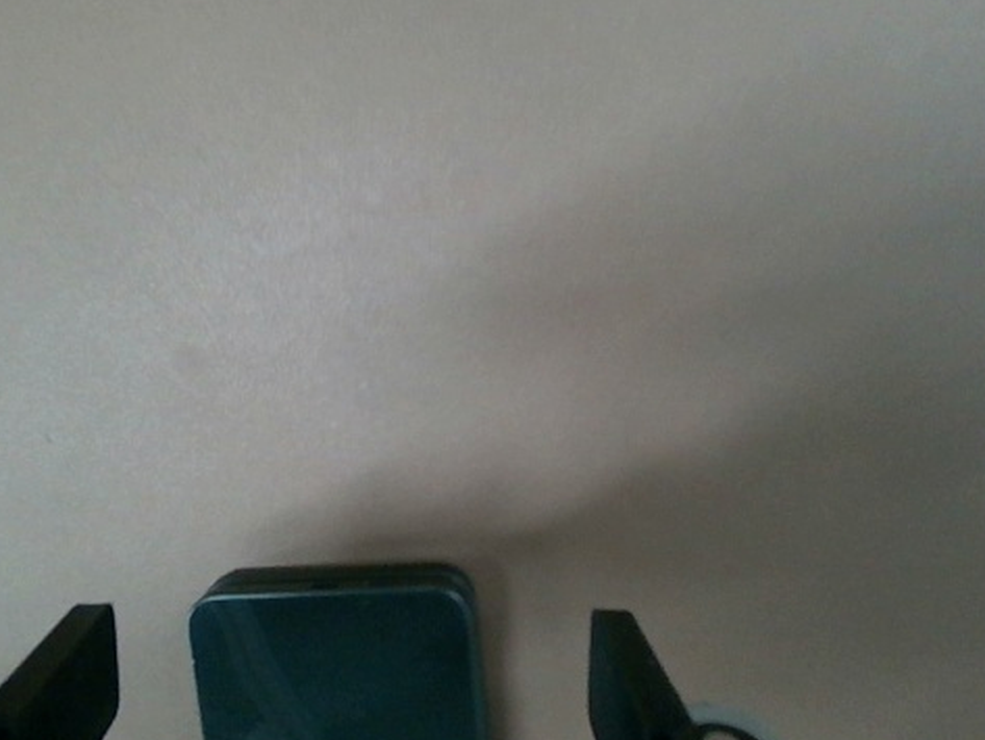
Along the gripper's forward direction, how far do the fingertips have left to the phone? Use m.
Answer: 0.036 meters from the fingertips.
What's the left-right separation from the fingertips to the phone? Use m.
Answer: Close to 0.007 meters left.
